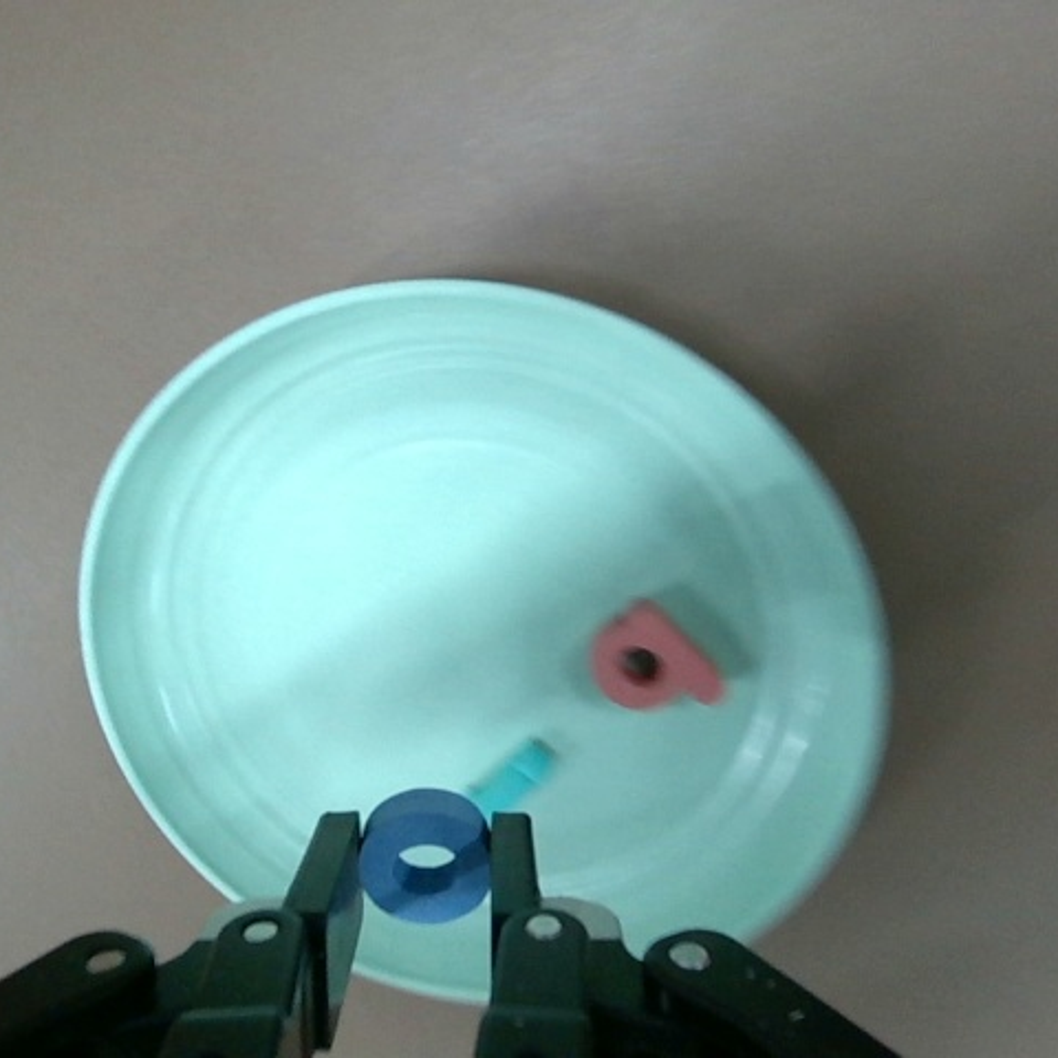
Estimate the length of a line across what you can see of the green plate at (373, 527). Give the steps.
True size ≈ 18.9 cm
Edges: (85, 556), (885, 656)
Apparent size = sqrt((885 - 85)^2 + (656 - 556)^2) = 806 px
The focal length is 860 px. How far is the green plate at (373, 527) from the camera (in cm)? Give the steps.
Depth = focal length * true size / apparent size = 860 * 18.9 / 806 = 20.2 cm
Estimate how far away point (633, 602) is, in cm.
21.1
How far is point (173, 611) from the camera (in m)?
0.227
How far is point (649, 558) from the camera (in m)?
0.207
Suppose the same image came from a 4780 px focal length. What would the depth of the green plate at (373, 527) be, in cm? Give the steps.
Depth = focal length * true size / apparent size = 4780 * 18.9 / 806 = 112.1 cm
